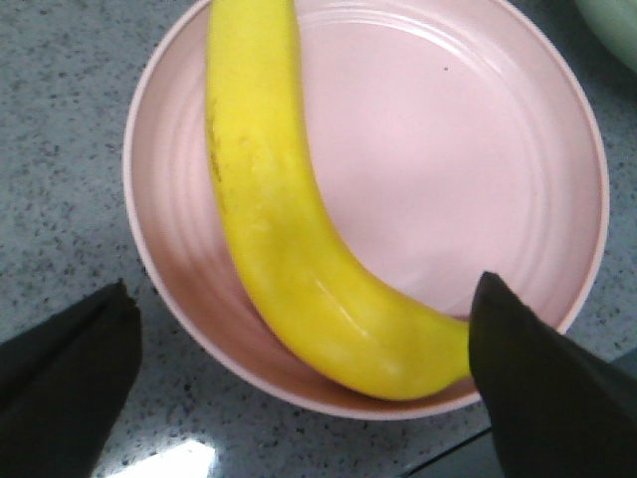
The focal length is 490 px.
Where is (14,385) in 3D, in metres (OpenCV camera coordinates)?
(-0.040, 0.022, 0.065)

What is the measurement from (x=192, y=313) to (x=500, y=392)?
0.116 m

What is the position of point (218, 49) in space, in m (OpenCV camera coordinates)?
(-0.039, -0.064, 0.187)

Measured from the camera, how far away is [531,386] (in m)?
0.082

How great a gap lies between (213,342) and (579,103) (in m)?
0.185

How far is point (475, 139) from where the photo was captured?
0.752ft

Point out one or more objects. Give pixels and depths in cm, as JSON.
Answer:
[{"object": "banana", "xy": [268, 199], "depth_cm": 17.0}, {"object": "plate", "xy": [448, 169], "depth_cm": 22.4}]

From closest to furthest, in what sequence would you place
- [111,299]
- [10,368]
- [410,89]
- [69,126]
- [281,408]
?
[10,368] → [111,299] → [281,408] → [69,126] → [410,89]

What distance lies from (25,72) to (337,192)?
148 mm

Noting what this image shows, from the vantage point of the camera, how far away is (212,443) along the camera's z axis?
0.611 feet

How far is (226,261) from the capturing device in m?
0.197

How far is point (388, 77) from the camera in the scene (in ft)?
0.763

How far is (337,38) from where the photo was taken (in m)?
0.231

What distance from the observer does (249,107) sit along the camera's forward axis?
0.177 meters

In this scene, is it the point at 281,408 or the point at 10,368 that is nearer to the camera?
the point at 10,368

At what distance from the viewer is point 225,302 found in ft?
0.620

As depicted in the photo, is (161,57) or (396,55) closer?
(161,57)
